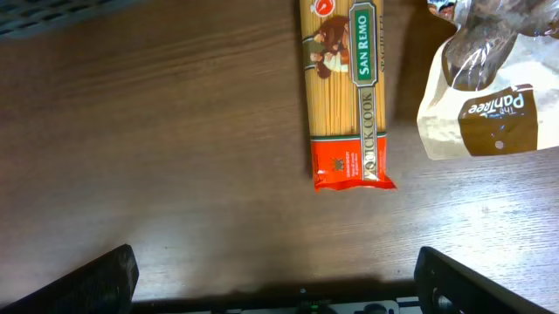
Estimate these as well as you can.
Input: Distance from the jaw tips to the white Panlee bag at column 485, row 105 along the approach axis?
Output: Close to 203 millimeters.
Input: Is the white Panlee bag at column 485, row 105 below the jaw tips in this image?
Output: No.
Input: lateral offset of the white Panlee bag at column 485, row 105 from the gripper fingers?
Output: 204 millimeters to the right, roughly.
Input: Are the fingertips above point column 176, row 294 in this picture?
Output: Yes.
